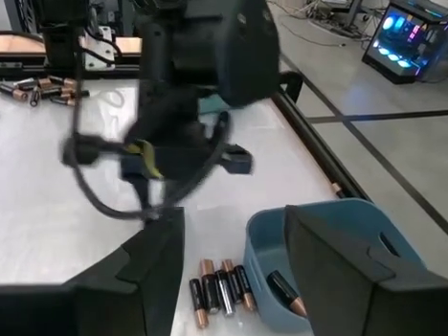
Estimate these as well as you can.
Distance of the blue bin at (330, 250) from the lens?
7.2 cm
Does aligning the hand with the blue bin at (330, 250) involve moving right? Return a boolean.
True
